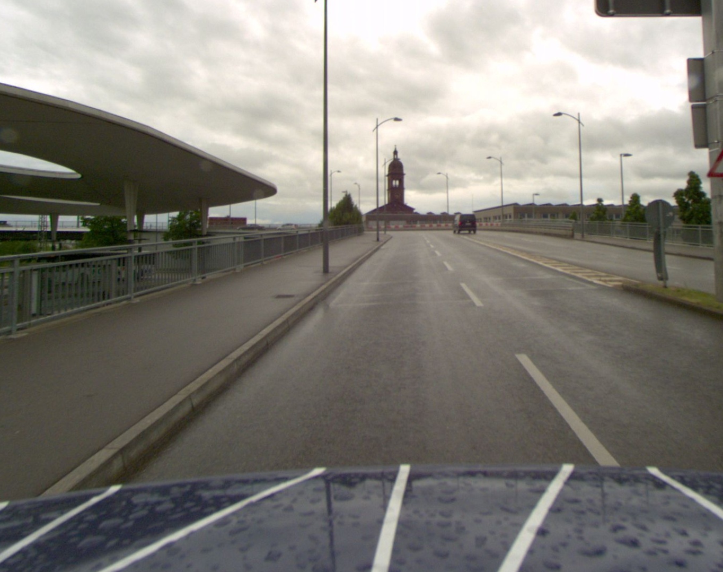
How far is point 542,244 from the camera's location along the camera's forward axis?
2689 centimetres

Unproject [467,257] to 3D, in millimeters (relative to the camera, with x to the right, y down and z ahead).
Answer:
(4338, -1155, 19184)

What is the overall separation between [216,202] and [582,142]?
28.2m

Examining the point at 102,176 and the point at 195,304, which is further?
the point at 102,176

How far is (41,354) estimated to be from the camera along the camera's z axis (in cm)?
617

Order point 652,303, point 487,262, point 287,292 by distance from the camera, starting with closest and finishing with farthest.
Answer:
point 652,303, point 287,292, point 487,262

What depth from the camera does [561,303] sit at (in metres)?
8.83

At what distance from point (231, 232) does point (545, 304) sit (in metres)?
72.7

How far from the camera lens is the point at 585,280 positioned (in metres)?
11.6

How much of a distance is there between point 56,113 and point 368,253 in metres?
12.3

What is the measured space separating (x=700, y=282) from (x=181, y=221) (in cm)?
7406

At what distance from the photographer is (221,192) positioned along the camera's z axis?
1287 inches

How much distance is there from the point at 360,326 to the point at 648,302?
5.09 metres

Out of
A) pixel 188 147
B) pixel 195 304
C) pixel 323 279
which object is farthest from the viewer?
pixel 188 147

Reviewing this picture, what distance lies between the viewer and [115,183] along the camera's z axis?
3071 cm

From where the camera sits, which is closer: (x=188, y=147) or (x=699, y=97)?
(x=699, y=97)

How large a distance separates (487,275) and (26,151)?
56.6ft

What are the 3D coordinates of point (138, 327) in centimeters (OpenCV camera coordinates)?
(-318, 56, 747)

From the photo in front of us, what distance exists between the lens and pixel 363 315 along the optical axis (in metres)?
8.82

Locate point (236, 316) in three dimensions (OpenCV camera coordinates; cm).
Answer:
(-195, 45, 808)

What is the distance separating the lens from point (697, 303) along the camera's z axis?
799cm

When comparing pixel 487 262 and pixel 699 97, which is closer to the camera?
pixel 699 97

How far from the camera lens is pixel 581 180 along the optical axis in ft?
101
